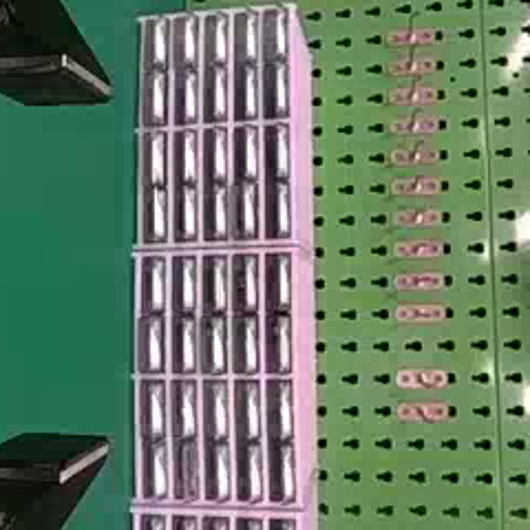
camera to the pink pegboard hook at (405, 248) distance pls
Estimated at 0.752 metres.
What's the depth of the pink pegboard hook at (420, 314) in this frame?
Close to 0.740 metres.
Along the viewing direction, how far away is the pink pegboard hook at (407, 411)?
It's roughly 0.731 metres from the lens.
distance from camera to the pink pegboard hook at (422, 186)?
Its depth is about 0.756 metres.
